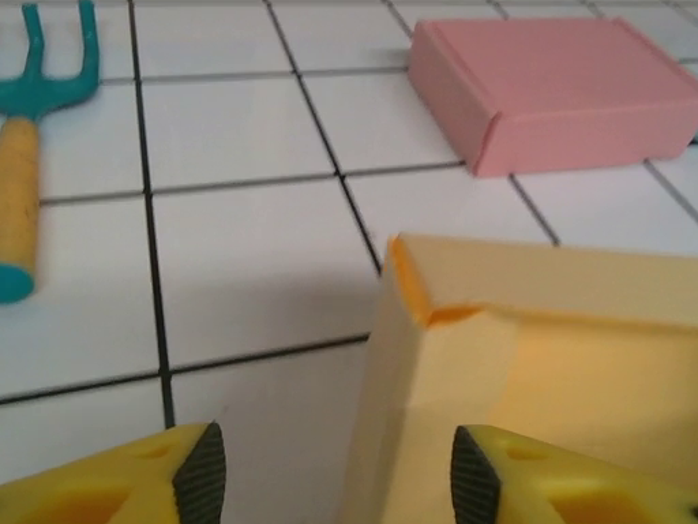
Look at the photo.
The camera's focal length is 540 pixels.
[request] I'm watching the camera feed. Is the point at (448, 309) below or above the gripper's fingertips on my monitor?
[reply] In the picture, the point at (448, 309) is above the gripper's fingertips.
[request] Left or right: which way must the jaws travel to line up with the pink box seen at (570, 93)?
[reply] I'm going with right.
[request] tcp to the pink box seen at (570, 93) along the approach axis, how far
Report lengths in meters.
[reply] About 0.239 meters along the axis.
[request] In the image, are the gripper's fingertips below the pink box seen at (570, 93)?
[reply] Yes.
